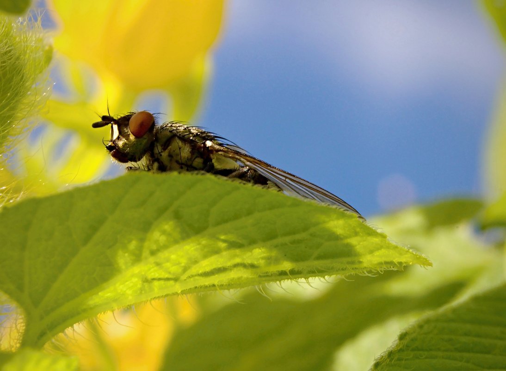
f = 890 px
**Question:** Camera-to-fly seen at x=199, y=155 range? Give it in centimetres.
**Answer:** 3.2

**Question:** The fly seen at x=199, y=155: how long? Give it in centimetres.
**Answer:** 1.0

